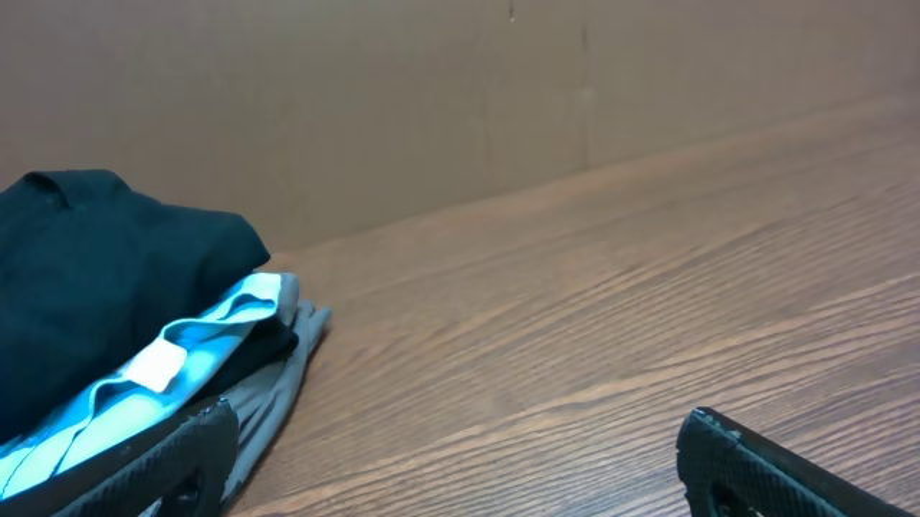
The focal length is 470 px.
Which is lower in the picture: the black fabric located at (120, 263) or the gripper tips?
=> the gripper tips
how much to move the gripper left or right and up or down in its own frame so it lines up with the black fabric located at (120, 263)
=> 204 mm to the left; 51 mm down
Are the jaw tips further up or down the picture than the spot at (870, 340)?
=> down
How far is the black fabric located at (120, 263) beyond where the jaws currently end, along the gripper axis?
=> 176 mm
